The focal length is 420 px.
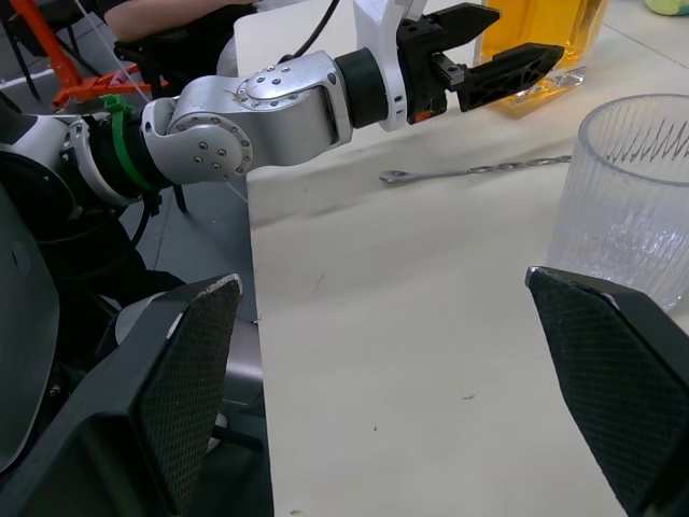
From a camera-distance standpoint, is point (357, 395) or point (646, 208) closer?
point (646, 208)

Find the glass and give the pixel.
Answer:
(635, 206)

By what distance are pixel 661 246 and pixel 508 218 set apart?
10.9cm

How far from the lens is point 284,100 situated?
25.2cm

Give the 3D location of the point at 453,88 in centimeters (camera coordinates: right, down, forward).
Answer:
(6.7, -10.1, 25.7)

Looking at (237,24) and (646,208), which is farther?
(237,24)

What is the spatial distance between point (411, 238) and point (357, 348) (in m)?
0.09

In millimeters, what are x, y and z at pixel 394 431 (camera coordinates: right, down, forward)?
(24, 86, 200)

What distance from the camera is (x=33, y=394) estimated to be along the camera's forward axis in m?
0.26

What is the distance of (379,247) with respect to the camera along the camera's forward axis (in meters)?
0.28

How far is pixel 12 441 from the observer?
23.9 cm

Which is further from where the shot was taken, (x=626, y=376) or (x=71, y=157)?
(x=71, y=157)

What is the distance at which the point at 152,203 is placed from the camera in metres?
0.32

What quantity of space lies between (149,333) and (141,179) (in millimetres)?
249

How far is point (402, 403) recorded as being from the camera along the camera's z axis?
0.21 meters

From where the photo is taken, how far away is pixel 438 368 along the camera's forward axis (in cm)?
21.8

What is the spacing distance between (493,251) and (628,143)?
93mm

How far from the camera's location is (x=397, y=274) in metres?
0.26
